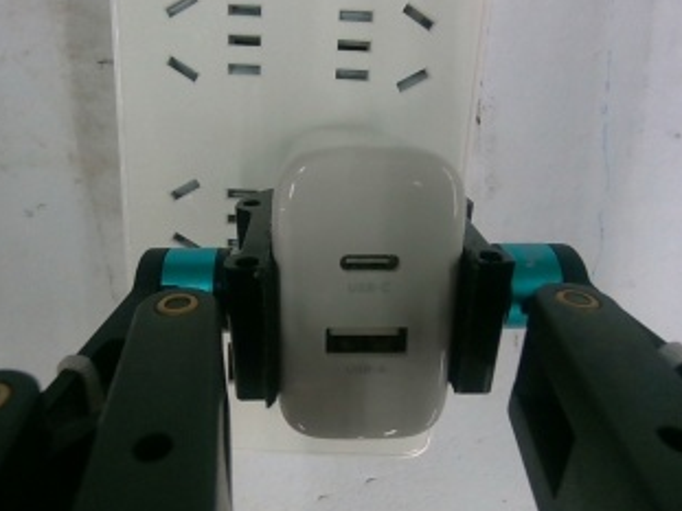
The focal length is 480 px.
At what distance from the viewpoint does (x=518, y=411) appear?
0.08 m

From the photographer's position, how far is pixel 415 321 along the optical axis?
3.33 inches

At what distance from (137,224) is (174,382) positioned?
73 mm

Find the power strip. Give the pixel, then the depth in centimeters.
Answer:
(176, 112), 11.1 centimeters

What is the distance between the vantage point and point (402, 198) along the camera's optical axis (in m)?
0.08

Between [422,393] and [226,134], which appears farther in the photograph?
[226,134]

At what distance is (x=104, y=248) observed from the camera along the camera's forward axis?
0.15 meters

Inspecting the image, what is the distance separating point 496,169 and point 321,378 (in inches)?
3.72

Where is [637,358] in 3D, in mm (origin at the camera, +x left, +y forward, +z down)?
(-38, 63, 13)

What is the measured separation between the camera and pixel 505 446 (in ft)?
0.58

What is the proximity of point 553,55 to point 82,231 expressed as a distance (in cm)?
15.3

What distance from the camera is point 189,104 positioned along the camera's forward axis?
111 millimetres

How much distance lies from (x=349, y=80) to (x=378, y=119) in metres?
0.01

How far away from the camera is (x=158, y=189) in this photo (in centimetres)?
11.6

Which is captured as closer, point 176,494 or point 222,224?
point 176,494

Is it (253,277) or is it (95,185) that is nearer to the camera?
(253,277)

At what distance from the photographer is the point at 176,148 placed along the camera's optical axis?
0.372ft

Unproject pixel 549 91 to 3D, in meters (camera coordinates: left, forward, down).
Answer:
(-0.061, 0.144, -0.049)
